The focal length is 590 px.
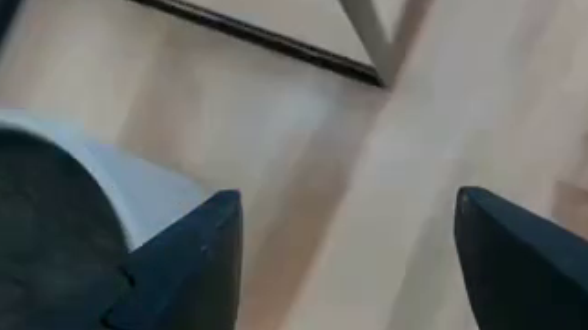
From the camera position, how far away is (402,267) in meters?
0.304

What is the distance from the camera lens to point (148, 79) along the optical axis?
0.334m

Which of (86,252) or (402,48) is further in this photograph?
(402,48)

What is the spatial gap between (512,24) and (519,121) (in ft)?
0.161

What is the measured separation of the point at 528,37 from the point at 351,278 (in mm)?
151

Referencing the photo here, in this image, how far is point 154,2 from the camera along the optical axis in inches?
12.21

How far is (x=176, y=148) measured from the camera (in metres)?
0.330

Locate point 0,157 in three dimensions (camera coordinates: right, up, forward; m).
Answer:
(-0.109, 0.003, 0.219)

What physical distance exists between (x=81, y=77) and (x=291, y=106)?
127 mm

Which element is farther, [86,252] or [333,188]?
[333,188]

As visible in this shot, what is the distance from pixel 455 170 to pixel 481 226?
0.693 ft

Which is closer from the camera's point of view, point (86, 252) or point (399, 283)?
point (86, 252)

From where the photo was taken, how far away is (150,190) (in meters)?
0.216

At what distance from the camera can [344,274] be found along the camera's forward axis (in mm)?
310

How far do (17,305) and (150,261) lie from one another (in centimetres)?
16.0

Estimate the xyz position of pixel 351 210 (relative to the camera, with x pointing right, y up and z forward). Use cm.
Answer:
(3.0, -2.3, 30.9)

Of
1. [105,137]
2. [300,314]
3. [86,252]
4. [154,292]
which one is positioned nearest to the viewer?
[154,292]

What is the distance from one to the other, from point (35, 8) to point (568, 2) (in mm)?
300

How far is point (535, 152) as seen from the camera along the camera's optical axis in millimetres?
290

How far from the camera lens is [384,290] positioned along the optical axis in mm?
305

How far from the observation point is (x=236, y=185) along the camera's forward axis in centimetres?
32.2

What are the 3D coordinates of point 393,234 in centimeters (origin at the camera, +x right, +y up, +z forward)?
(5.0, -3.5, 30.5)

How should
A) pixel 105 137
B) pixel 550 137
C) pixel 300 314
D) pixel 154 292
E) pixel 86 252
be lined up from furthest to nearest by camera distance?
pixel 105 137
pixel 300 314
pixel 550 137
pixel 86 252
pixel 154 292
